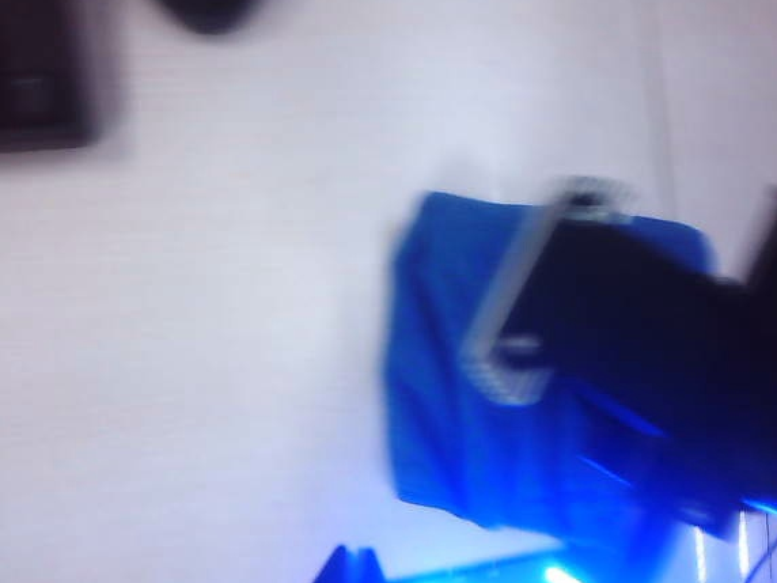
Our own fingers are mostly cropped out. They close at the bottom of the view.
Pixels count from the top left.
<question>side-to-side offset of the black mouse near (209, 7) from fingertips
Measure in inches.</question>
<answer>3 in to the left</answer>
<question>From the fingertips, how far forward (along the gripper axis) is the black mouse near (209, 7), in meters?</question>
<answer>0.23 m</answer>
